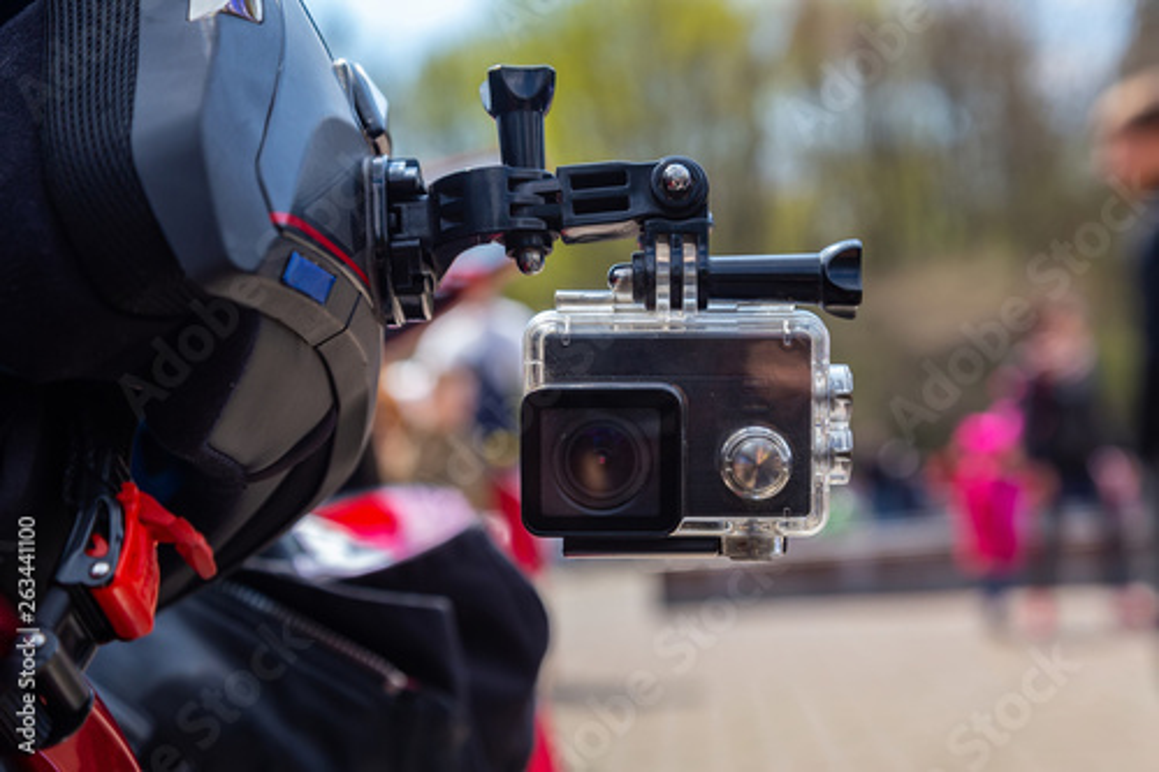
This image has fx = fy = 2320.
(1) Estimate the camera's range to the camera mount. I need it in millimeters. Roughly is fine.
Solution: 542
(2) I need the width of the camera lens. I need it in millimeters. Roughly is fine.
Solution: 21
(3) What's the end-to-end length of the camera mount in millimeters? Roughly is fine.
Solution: 115
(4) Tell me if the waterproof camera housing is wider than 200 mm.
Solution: no
